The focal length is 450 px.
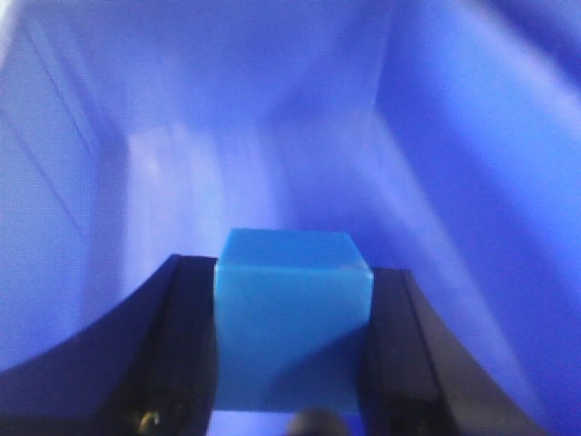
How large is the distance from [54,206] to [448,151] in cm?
31.1

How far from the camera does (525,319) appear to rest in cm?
29.7

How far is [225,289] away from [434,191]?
0.337 metres

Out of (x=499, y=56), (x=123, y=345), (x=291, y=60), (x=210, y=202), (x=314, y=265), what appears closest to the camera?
(x=123, y=345)

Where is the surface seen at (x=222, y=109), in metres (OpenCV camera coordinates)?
(-0.058, -0.092, 0.466)

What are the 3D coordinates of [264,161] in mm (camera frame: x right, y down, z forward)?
(-14, -36, 445)

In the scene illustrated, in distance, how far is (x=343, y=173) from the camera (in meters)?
0.433

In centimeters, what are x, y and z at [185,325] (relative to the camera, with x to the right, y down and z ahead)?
(-1.8, 2.4, 8.4)

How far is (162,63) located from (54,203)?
0.537 ft

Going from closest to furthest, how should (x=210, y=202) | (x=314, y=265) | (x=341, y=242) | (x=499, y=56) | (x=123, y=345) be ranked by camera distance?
(x=123, y=345), (x=314, y=265), (x=341, y=242), (x=499, y=56), (x=210, y=202)

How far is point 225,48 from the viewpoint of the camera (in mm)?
421

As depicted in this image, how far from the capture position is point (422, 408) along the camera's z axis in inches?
2.66

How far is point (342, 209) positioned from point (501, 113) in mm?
156

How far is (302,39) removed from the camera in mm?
429

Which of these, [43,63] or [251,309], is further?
[43,63]

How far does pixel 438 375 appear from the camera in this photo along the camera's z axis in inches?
2.89

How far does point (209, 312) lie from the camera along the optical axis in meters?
0.090

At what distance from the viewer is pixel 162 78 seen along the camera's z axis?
43.0cm

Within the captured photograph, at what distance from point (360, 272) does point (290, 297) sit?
1.6 centimetres

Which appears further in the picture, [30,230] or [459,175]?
[459,175]

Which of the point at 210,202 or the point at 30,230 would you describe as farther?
the point at 210,202

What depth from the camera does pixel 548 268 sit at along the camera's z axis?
10.62 inches

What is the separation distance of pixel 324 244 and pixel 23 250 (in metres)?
0.243
